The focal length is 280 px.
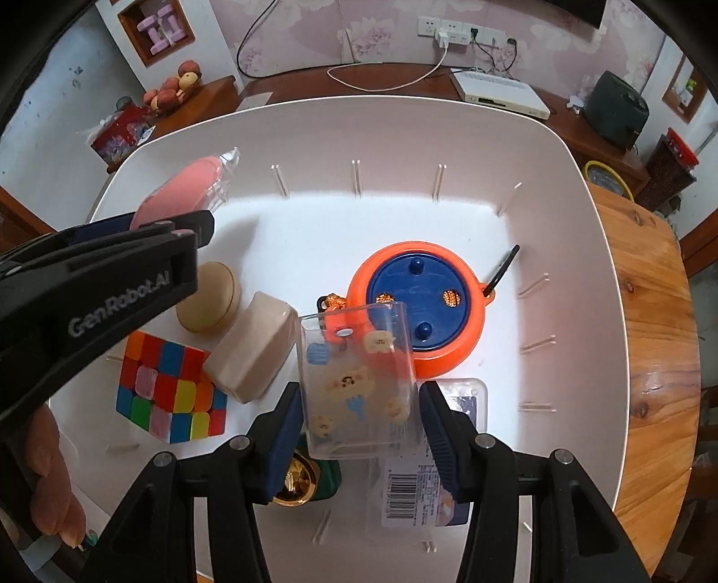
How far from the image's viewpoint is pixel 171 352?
0.12 m

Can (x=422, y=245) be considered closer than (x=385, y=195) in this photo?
Yes

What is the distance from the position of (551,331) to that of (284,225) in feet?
0.62

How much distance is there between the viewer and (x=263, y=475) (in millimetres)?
63

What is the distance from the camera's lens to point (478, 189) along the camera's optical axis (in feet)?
0.56

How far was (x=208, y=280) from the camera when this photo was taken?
16.6cm

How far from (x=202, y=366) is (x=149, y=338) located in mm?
39

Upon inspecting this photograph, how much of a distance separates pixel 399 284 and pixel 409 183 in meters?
0.09

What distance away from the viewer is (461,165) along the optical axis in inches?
6.10

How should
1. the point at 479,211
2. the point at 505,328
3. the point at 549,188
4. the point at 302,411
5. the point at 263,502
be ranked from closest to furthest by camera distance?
the point at 263,502
the point at 302,411
the point at 549,188
the point at 505,328
the point at 479,211

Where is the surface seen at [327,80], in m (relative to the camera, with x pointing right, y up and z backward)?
(-0.126, 0.842, -0.711)

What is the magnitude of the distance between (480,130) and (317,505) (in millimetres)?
243

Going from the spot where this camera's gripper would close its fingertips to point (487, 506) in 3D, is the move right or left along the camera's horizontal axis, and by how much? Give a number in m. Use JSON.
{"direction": "right", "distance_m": 0.027}

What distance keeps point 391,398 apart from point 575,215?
0.13m

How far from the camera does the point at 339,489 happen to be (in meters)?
0.14

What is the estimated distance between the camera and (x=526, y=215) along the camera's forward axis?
6.01 inches

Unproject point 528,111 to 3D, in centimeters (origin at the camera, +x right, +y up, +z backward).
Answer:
(53.1, 65.9, -58.7)

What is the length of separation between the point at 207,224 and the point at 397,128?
4.65 inches

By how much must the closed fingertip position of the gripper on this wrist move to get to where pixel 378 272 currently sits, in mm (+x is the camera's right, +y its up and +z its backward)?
(6, 59, -10)

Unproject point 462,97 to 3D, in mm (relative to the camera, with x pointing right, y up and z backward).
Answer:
(309, 684, -622)

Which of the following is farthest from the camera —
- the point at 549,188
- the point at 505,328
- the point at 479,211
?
the point at 479,211

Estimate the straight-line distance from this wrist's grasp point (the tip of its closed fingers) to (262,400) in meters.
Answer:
0.07

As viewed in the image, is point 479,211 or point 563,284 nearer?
point 563,284

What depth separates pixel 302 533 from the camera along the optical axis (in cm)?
11.2

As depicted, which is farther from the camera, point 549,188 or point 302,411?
point 549,188

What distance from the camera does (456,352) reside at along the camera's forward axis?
0.13m

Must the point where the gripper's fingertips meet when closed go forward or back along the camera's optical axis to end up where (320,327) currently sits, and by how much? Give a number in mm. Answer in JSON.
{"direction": "back", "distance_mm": 21}
